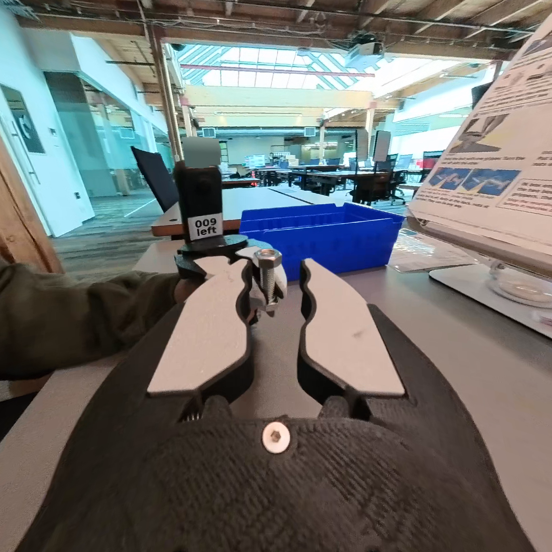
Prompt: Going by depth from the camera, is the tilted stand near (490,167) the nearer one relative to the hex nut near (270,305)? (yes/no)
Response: No

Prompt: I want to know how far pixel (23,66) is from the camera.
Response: 333.7 cm

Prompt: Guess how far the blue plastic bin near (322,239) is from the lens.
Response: 40.6 cm

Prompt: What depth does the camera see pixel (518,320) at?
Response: 30.3 cm

